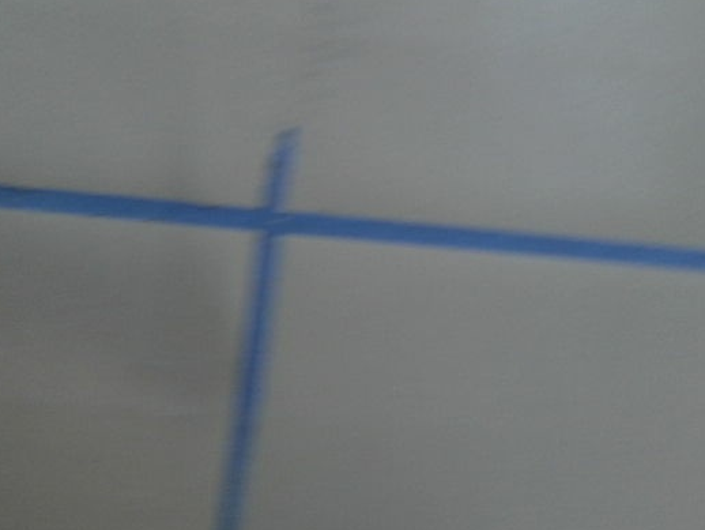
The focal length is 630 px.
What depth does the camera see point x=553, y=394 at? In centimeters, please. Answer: about 27.7 cm
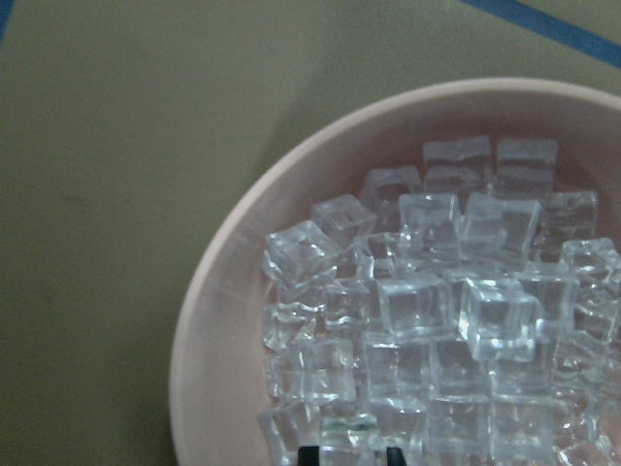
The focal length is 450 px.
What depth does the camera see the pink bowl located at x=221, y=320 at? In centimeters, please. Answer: about 16.7 cm
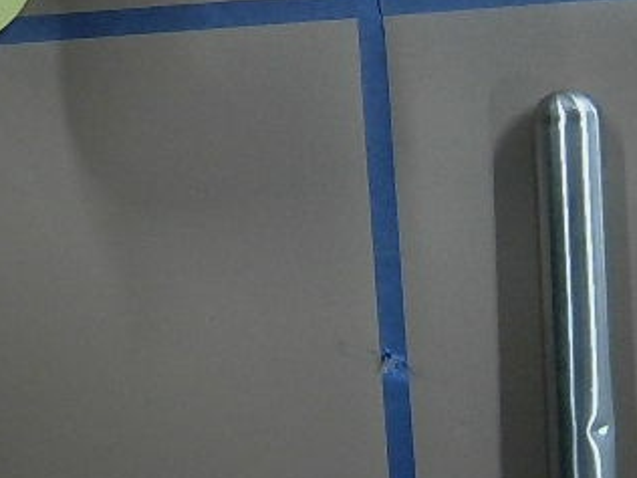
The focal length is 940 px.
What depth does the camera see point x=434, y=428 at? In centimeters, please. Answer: about 36.1 cm
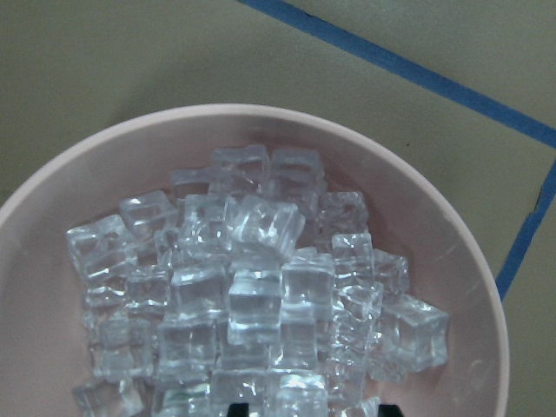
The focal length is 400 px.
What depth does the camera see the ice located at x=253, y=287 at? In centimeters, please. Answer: about 16.8 cm
